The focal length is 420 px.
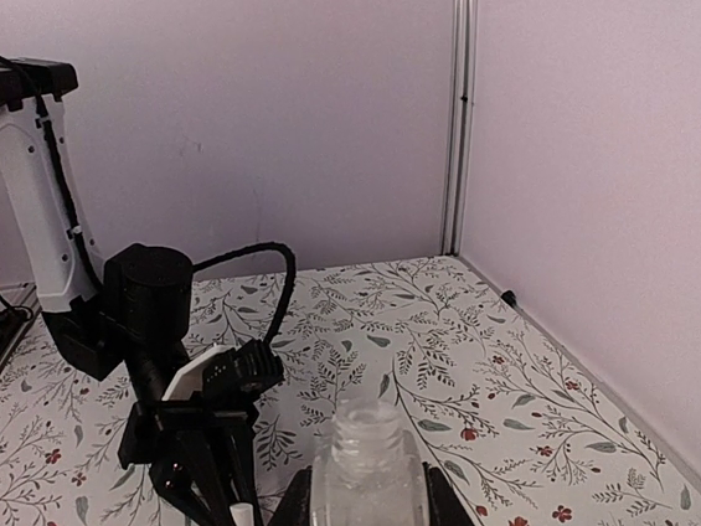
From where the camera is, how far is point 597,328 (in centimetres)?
44.3

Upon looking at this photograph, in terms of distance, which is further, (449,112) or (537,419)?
(449,112)

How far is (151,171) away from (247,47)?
248mm

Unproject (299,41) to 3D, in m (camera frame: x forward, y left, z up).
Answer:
(0.597, 0.081, 0.346)

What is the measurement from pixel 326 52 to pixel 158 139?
0.300 m

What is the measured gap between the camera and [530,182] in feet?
1.816

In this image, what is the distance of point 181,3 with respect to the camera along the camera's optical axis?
52.9 cm

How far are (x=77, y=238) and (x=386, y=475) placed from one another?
1.094ft

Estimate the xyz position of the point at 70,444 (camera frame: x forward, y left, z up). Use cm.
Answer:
(32.2, 27.4, -17.4)

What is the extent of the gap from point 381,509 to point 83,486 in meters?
0.350

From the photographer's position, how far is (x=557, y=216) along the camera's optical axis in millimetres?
503

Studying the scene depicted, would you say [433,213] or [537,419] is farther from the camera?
[433,213]

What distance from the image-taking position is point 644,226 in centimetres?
36.6

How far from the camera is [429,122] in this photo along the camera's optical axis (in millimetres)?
699

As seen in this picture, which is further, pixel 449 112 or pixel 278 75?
pixel 449 112

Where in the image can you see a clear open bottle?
(369, 478)

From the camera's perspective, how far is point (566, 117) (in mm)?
462

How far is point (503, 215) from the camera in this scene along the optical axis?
2.062 ft
